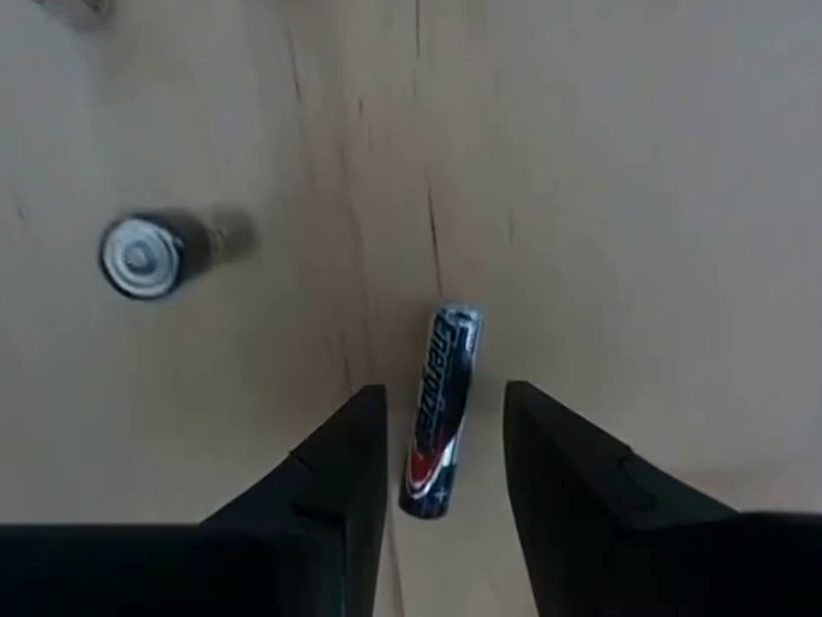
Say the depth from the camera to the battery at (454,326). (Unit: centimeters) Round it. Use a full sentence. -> In this image, the depth of the battery at (454,326) is roughly 10 cm.
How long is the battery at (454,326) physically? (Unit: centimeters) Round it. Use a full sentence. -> In real life, the battery at (454,326) is about 4 cm long.
